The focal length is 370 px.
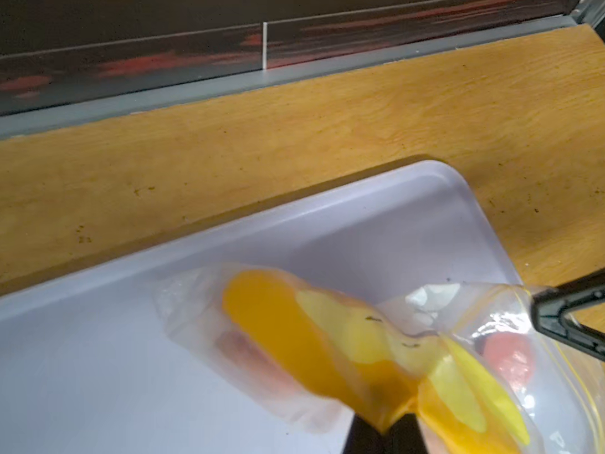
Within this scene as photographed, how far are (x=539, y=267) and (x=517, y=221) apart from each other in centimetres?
4.4

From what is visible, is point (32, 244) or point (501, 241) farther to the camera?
point (501, 241)

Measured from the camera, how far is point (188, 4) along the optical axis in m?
0.301

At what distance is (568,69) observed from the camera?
416mm

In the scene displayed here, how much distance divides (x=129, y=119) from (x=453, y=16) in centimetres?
36.4

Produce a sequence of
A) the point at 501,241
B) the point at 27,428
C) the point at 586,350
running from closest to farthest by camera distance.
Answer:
1. the point at 586,350
2. the point at 27,428
3. the point at 501,241

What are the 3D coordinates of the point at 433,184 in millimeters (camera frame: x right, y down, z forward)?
(123, -36, 329)

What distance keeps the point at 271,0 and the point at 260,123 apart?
0.323ft

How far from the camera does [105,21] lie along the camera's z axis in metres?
0.296

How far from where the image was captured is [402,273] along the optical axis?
29.7cm

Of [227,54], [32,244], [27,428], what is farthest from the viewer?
[227,54]

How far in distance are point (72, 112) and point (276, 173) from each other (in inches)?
6.69

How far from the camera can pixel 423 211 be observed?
0.318 metres

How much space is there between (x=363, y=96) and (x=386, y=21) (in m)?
0.093

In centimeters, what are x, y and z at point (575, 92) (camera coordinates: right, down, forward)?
(34.3, -15.8, 40.2)

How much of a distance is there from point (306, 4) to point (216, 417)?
314mm

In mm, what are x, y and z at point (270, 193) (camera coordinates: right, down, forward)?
(-23, -27, 318)

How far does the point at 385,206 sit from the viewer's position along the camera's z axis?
31.7 cm

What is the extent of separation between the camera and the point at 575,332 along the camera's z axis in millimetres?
170

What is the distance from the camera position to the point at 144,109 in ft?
1.142

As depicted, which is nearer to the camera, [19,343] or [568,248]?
[19,343]

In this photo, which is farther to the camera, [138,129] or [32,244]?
[138,129]

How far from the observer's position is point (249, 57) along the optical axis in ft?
1.209
